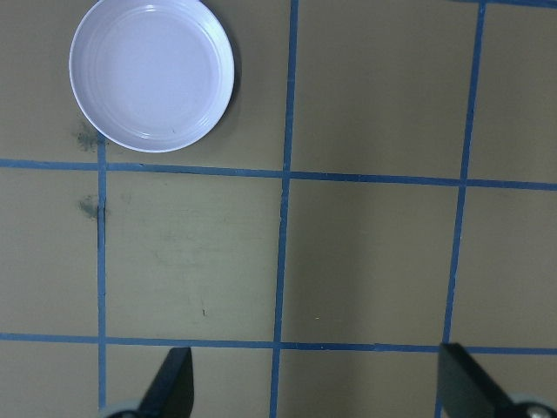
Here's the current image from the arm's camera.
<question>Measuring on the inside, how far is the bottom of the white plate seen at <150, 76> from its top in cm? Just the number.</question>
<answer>2.0</answer>
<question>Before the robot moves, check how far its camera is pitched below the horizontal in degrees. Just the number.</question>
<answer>83</answer>
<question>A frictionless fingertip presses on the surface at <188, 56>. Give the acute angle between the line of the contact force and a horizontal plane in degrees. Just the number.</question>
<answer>89</answer>
